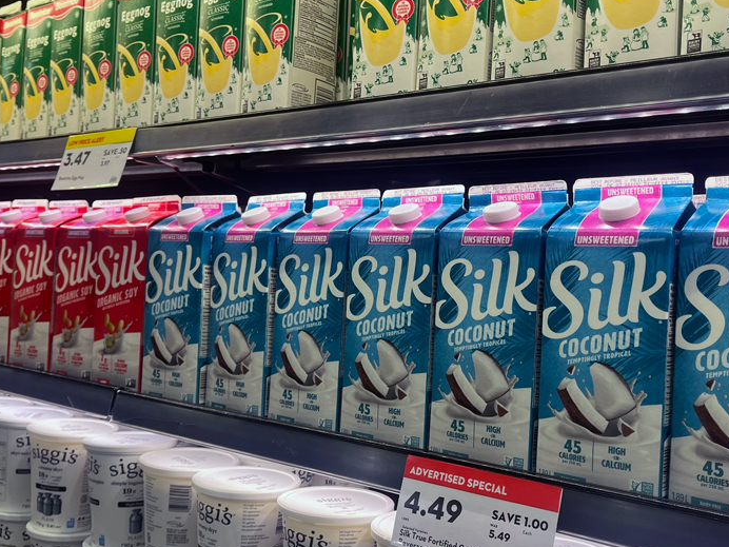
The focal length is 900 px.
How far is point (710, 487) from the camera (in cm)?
62.0
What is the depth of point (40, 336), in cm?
113.5
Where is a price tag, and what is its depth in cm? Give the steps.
Location: (478, 520)
Endpoints: (400, 494), (552, 543)
Apparent span = √((552 - 400)² + (543 - 494)²) = 160 px
Actual span ≈ 11.7 cm
Depth = focal length · actual span / apparent span = 900 · 11.7 / 160 = 65.8 cm
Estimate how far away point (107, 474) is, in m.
0.952
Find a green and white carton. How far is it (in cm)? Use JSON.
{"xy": [293, 16], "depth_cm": 92.0}
